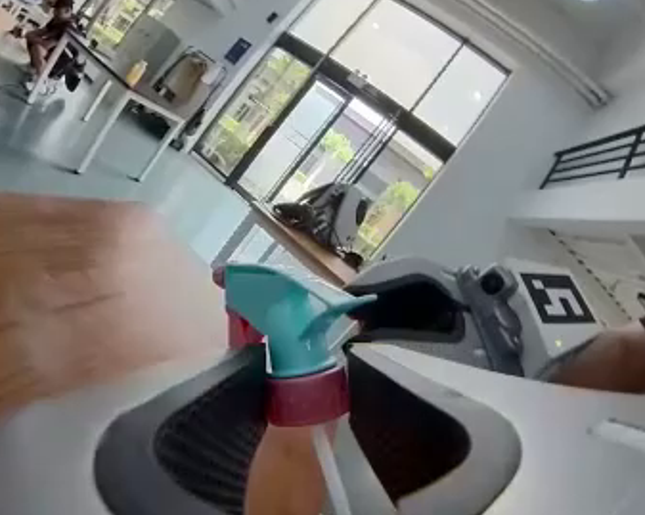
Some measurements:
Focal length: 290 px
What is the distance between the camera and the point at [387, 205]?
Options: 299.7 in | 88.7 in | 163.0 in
163.0 in
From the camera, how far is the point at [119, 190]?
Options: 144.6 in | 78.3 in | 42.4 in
78.3 in
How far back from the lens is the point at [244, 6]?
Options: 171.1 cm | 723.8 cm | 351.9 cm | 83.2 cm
351.9 cm
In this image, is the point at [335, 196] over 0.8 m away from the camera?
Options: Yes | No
Yes
